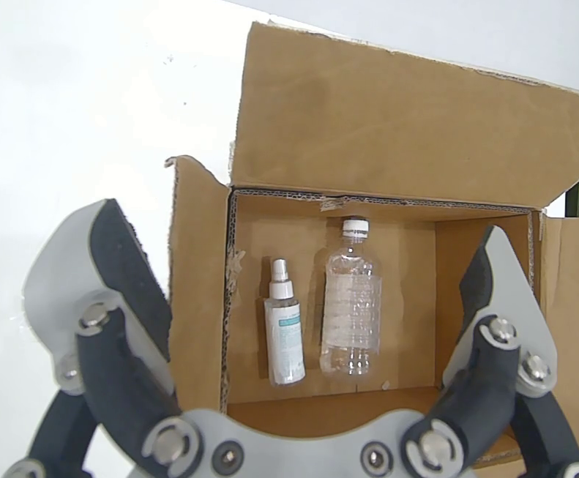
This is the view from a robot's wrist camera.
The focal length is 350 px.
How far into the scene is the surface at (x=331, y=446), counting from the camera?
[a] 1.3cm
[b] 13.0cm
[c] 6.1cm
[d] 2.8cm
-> [c] 6.1cm
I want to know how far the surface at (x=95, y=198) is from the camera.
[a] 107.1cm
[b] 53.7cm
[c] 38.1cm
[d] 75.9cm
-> [c] 38.1cm
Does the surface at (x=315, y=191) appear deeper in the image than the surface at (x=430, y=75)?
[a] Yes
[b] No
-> [a] Yes
